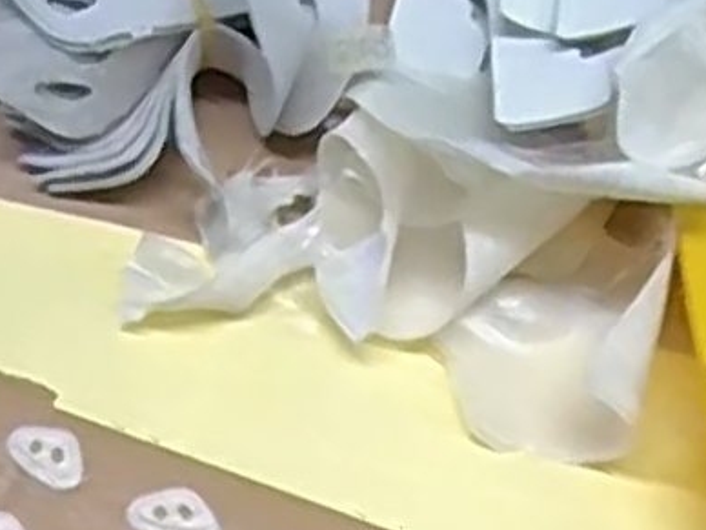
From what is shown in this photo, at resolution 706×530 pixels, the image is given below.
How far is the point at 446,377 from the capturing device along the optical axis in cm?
40.6

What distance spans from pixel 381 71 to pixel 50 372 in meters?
0.150

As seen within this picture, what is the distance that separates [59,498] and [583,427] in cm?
15.8

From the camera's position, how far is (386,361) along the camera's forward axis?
40.7 cm

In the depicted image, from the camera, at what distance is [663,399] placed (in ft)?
1.305

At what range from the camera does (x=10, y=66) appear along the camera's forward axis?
414 mm

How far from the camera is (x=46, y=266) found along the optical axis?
41.1 cm

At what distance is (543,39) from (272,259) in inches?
4.86

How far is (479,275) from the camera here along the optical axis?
401 mm

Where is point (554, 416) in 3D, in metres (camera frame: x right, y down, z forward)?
(0.060, 0.046, 0.405)

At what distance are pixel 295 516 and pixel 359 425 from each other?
0.117 feet

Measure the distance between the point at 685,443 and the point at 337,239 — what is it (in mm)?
121

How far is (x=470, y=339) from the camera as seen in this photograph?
16.27 inches

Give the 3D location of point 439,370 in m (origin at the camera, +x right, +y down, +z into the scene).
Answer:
(0.026, 0.032, 0.406)

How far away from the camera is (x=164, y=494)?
376 mm

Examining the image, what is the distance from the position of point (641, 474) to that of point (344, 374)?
0.092 m

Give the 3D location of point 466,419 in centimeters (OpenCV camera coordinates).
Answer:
(3.4, 4.7, 40.0)

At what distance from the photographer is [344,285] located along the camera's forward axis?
40.7 centimetres

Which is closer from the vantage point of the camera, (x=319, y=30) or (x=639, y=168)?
(x=639, y=168)

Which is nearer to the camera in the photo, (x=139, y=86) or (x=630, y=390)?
(x=630, y=390)
